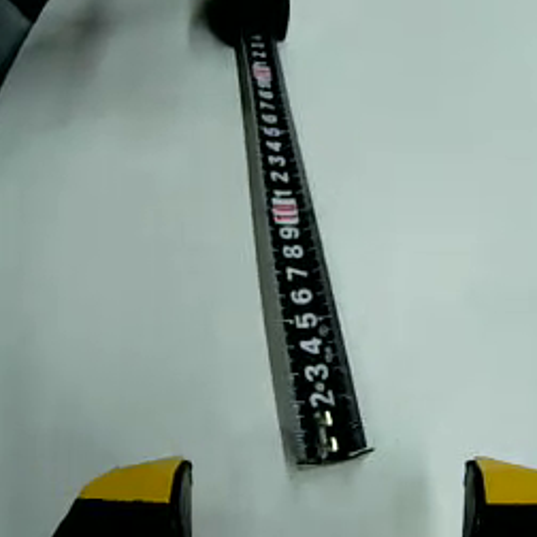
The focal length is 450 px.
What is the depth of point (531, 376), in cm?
16.6
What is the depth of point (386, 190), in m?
0.210
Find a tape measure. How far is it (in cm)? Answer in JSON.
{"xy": [316, 399], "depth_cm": 14.7}
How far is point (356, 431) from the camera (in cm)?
14.2
